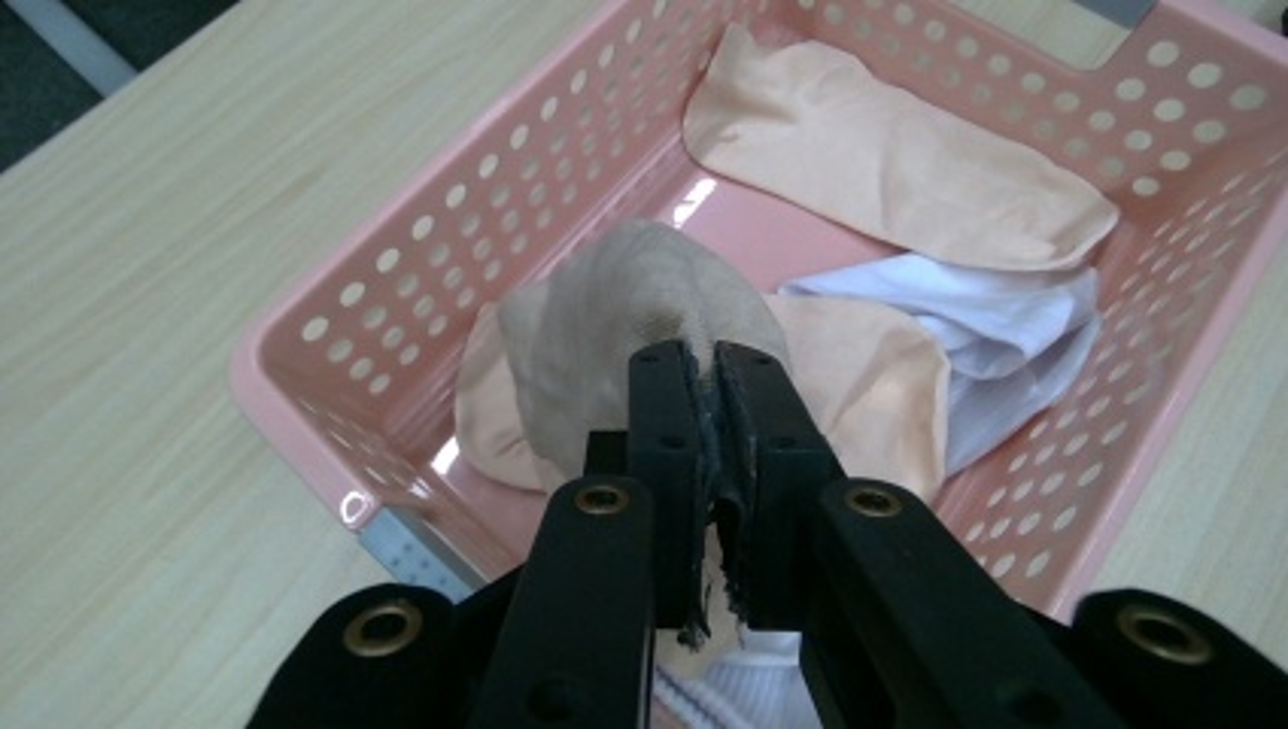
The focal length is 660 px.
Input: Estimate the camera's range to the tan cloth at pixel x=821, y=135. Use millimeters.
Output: 295 millimeters
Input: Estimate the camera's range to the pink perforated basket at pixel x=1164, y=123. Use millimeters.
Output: 244 millimeters
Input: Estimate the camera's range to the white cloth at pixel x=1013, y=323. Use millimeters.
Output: 224 millimeters
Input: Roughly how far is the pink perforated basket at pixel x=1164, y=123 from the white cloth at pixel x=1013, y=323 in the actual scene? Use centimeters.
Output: 10.4 centimeters
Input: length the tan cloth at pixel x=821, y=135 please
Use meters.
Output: 0.172 meters
